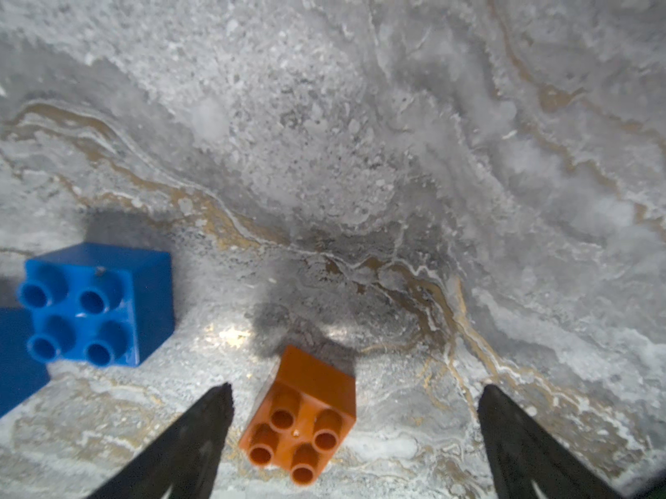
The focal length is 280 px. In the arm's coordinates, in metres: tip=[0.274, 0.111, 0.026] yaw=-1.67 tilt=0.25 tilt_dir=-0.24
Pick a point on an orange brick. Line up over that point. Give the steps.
Orange brick: pixel (305, 416)
Where the gripper would land: (356, 367)
Error right in the image: about -0.018 m
Error up in the image: about -0.005 m
Image right, in the arm's axes = (cos(yaw), sin(yaw)) = (cos(-1.67), sin(-1.67)) = (-0.099, -0.995)
Image up, in the arm's axes = (-sin(yaw), cos(yaw)) = (0.995, -0.099)
Move = error right * image right + error up * image up = -0.018 * (-0.099, -0.995) + (-0.005) * (0.995, -0.099) = (-0.003, 0.018) m
Target = tip + move = (0.274, 0.111) + (-0.003, 0.018) = (0.271, 0.129) m
Distance to move = sqrt((-0.003)^2 + 0.018^2) = 0.018 m
Lined up before moving (within 0.02 m)? 0.018 < 0.02, so yes
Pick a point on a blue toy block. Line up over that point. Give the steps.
Blue toy block: pixel (97, 295)
Where the gripper would land: (356, 367)
Error right in the image: about -0.080 m
Error up in the image: about 0.037 m
Image right, in the arm's axes = (cos(yaw), sin(yaw)) = (cos(-1.67), sin(-1.67)) = (-0.099, -0.995)
Image up, in the arm's axes = (-sin(yaw), cos(yaw)) = (0.995, -0.099)
Move = error right * image right + error up * image up = -0.080 * (-0.099, -0.995) + 0.037 * (0.995, -0.099) = (0.045, 0.076) m
Target = tip + move = (0.274, 0.111) + (0.045, 0.076) = (0.319, 0.187) m
Distance to move = sqrt(0.045^2 + 0.076^2) = 0.088 m
Lined up before moving (within 0.02 m)? 0.088 >= 0.02, so no
